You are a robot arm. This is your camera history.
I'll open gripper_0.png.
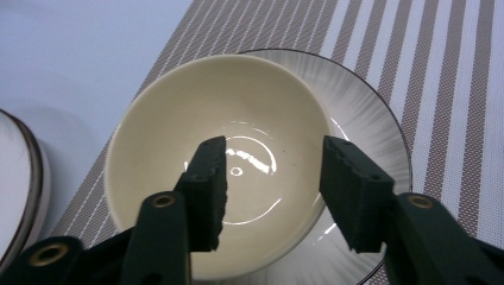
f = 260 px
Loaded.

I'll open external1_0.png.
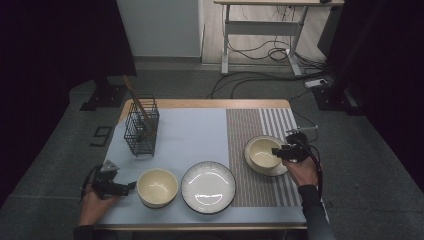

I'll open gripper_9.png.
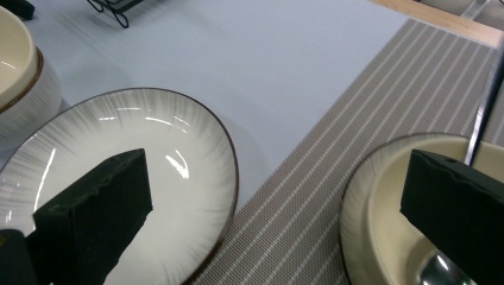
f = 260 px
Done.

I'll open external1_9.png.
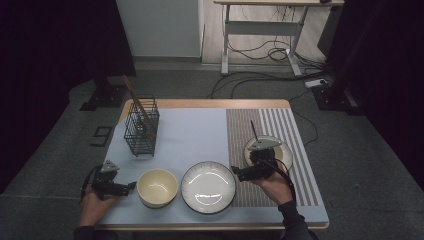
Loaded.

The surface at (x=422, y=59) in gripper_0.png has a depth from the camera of 22.2 centimeters.
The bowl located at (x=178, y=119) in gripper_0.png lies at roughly 17.4 centimeters from the camera.
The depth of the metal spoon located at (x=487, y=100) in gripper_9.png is 15.2 centimeters.
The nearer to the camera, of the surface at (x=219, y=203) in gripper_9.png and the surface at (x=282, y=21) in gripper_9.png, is the surface at (x=219, y=203) in gripper_9.png.
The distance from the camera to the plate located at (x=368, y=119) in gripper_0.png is 18.6 centimeters.
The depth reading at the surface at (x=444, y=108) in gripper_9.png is 26.4 centimeters.
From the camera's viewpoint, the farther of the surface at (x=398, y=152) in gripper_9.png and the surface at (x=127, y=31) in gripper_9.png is the surface at (x=127, y=31) in gripper_9.png.
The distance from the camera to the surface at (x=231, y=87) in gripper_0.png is 17.0 centimeters.
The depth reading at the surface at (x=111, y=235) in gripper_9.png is 6.6 centimeters.
